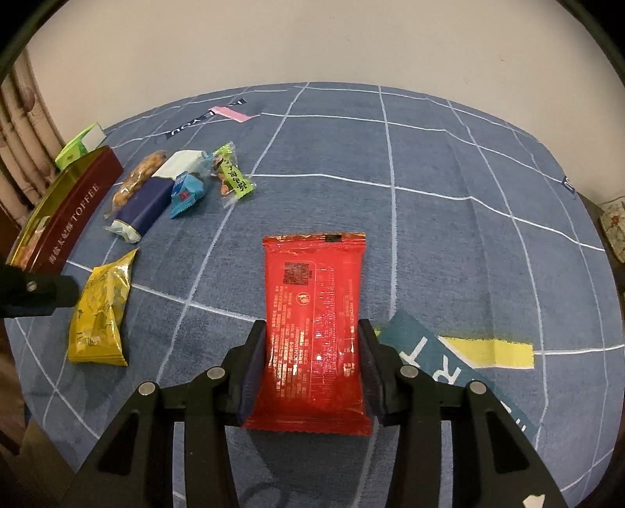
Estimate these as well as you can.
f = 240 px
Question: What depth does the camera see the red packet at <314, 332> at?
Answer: 11.1 cm from the camera.

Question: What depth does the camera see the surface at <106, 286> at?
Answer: 13.0 cm from the camera.

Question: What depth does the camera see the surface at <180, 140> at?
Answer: 26.6 cm from the camera.

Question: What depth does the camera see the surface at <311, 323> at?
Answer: 11.4 cm from the camera.

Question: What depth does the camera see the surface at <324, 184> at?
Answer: 18.8 cm from the camera.

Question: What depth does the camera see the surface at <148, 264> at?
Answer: 15.9 cm from the camera.

